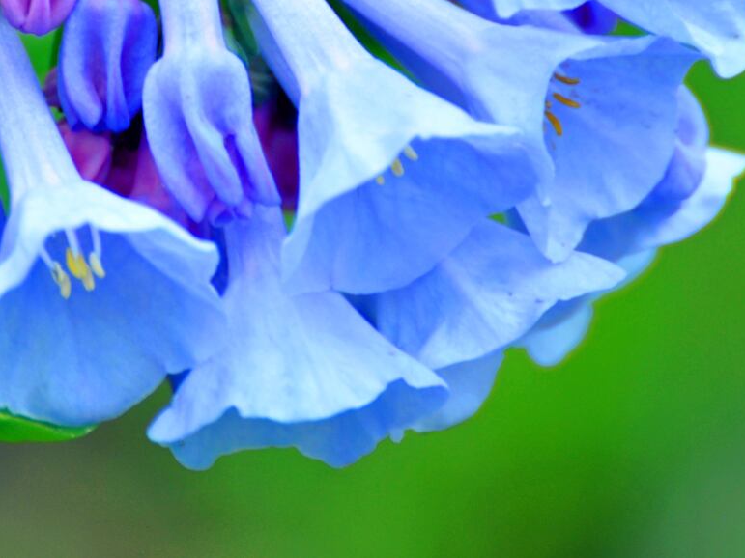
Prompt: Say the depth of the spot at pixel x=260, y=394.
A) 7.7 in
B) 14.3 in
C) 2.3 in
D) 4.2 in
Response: D) 4.2 in

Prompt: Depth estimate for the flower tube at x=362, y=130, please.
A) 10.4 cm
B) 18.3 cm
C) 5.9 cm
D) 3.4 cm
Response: A) 10.4 cm

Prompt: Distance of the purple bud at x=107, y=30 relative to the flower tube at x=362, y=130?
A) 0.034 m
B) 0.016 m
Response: B) 0.016 m

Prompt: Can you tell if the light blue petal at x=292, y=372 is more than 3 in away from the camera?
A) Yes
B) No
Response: A) Yes

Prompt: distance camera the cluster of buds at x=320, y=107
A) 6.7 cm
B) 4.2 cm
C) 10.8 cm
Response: C) 10.8 cm

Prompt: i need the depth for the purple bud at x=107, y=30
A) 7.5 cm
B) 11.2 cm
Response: B) 11.2 cm

